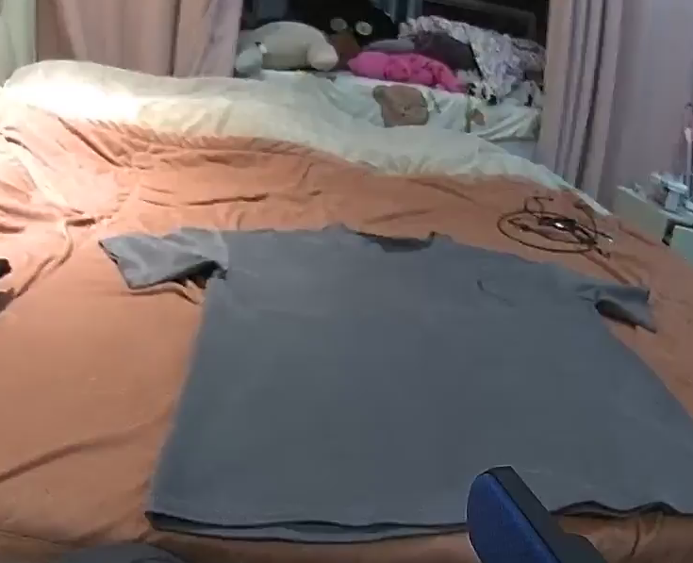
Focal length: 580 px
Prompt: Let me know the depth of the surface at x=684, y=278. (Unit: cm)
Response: 99.9 centimetres.

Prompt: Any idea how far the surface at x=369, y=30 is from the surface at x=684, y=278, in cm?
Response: ~181.3 centimetres

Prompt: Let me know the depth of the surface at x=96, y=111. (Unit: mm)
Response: 1209 millimetres or so.

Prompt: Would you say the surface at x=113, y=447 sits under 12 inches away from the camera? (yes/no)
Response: no

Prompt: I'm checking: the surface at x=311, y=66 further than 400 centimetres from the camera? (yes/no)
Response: no

